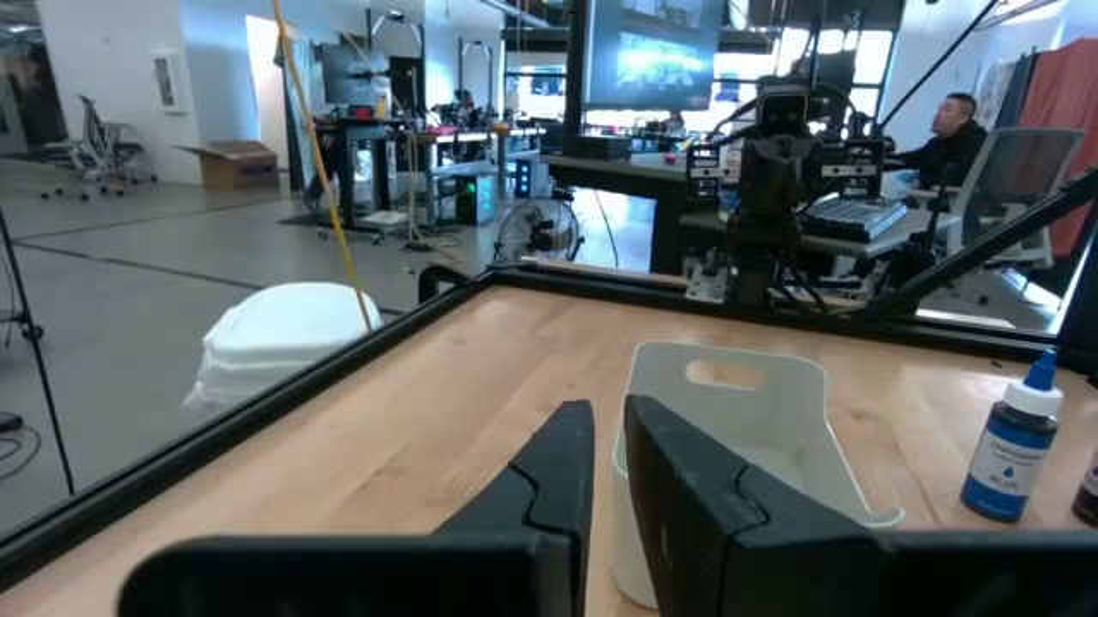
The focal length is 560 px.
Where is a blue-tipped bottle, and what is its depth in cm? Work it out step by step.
Location: (1019, 431)
Edge pixels: (985, 514), (1053, 351)
Apparent size = sqrt((1053 - 985)^2 + (514 - 351)^2) = 177 px
Real size ≈ 11.8 cm
Distance from the camera = focal length * real size / apparent size = 560 * 11.8 / 177 = 37.3 cm
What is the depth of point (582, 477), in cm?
7.2
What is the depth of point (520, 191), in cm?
474.4
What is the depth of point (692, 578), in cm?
7.1
